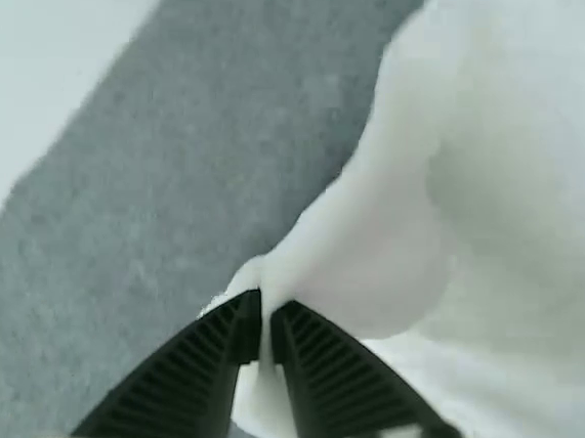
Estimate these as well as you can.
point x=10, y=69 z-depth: 30.7 cm
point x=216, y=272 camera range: 27.4 cm
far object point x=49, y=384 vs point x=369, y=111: point x=49, y=384
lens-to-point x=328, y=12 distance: 26.7 cm
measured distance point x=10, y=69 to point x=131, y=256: 14.8 cm
